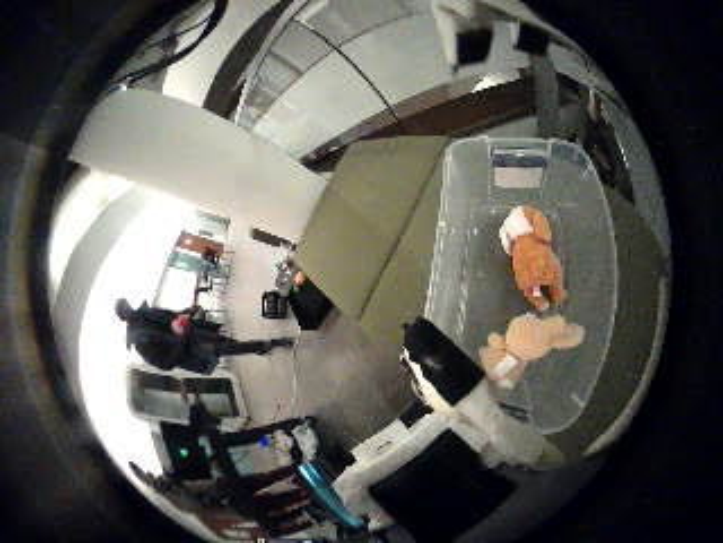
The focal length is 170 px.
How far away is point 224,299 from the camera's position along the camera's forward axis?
389.5 cm

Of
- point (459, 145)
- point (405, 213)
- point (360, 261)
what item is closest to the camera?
point (459, 145)

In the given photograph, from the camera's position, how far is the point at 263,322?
2.01m

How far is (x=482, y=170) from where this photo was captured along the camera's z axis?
0.916 feet

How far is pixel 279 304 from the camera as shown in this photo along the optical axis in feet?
5.44

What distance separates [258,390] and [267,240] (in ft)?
6.73

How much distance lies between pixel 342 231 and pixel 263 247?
2.42 m

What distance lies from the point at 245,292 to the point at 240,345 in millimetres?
1552

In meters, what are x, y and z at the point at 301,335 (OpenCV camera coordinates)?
(-0.530, 0.620, 1.443)

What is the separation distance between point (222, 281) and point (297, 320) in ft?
15.77

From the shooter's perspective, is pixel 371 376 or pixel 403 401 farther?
pixel 371 376

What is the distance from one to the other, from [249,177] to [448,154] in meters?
0.97

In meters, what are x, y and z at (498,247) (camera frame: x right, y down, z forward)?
(0.328, -0.048, 0.332)

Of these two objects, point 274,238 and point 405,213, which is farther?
point 274,238

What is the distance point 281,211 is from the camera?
3.230 ft

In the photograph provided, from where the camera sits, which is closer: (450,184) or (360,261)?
(450,184)

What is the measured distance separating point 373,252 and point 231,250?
5.62m

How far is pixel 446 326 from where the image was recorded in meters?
0.30

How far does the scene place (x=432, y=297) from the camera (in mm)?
240

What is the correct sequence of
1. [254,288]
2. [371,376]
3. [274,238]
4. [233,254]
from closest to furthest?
[371,376], [274,238], [254,288], [233,254]

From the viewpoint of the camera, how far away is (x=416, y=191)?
0.51 meters

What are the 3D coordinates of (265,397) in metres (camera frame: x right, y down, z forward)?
(-1.223, 1.675, 1.678)

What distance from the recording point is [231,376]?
235.8 centimetres
